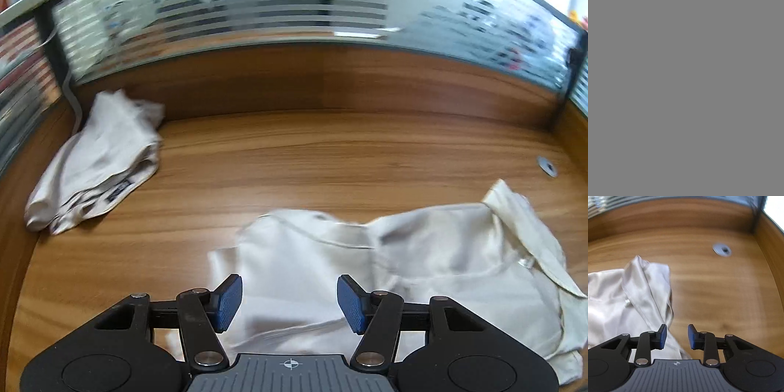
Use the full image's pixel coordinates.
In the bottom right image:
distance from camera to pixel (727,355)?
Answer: Roughly 7.6 centimetres from the viewpoint.
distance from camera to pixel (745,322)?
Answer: Roughly 23.2 centimetres from the viewpoint.
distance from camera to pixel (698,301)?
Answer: Roughly 26.0 centimetres from the viewpoint.
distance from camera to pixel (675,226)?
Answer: Roughly 42.1 centimetres from the viewpoint.
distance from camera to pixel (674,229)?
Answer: Roughly 40.8 centimetres from the viewpoint.
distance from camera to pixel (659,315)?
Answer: Roughly 23.8 centimetres from the viewpoint.
